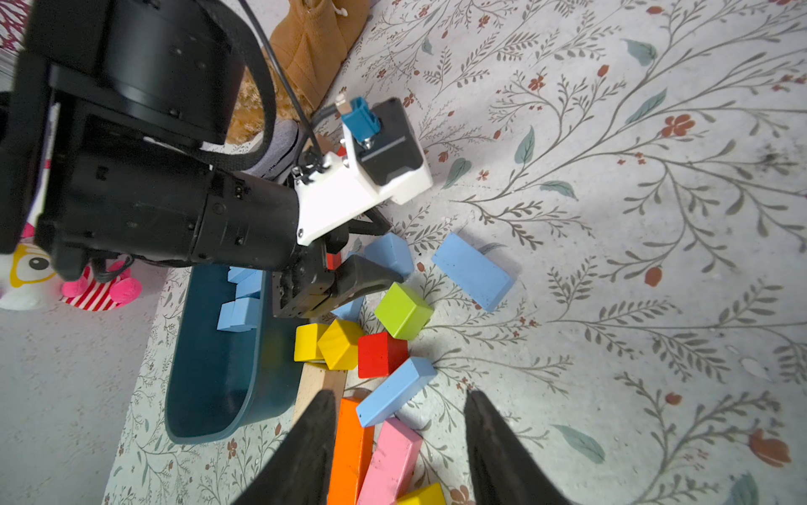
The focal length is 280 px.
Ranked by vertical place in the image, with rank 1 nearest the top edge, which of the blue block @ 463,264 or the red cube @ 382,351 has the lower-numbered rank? the blue block
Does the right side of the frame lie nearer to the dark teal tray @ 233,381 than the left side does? no
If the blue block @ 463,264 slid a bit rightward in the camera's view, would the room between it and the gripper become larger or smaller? larger
